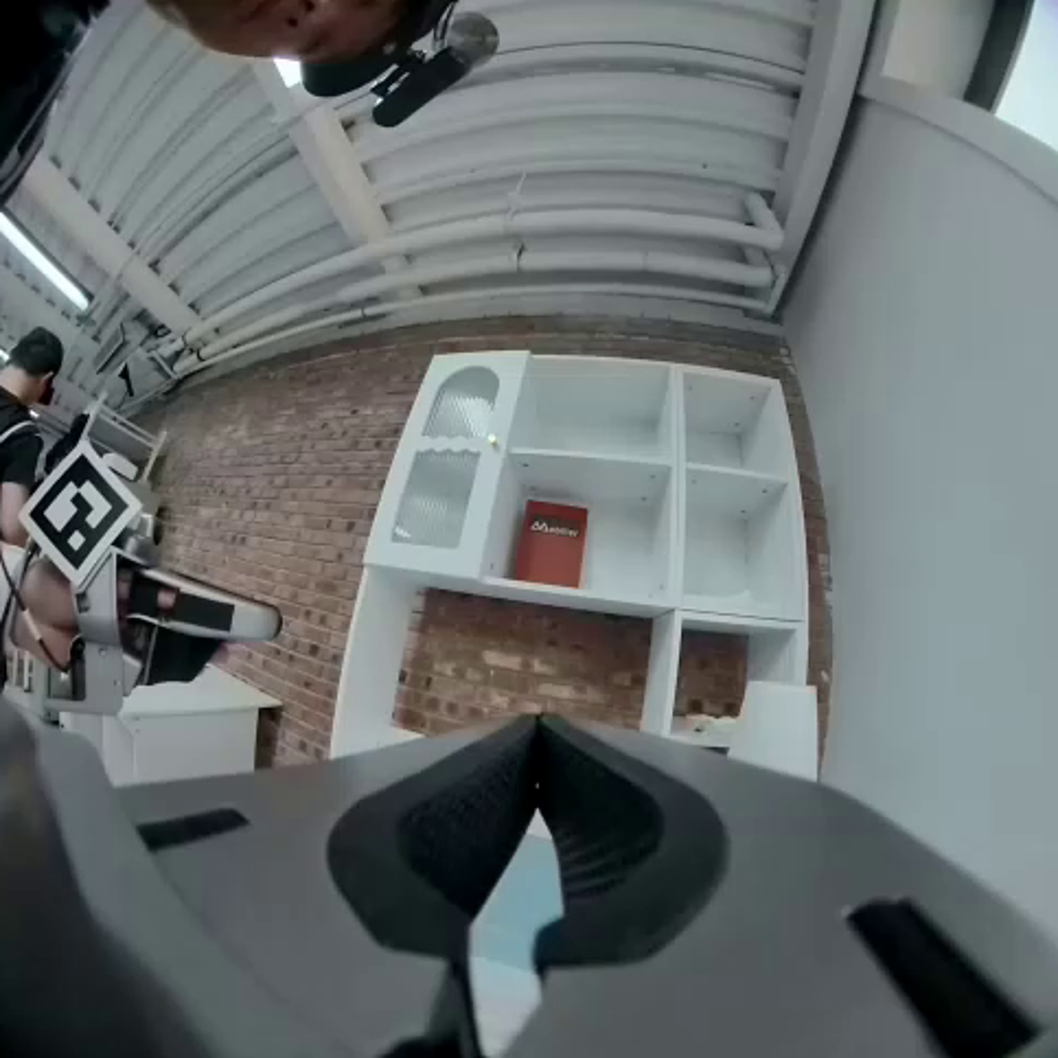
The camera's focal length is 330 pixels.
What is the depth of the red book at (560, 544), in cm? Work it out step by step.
Real span ≈ 16.9 cm
Endpoints: (521, 539), (584, 548)
Apparent span = √((584 - 521)² + (548 - 539)²) = 64 px
Depth = focal length × real span / apparent span = 330 × 16.9 / 64 = 87.1 cm
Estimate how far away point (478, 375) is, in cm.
85.7
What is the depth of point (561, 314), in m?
1.362
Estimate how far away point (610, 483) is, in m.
0.846
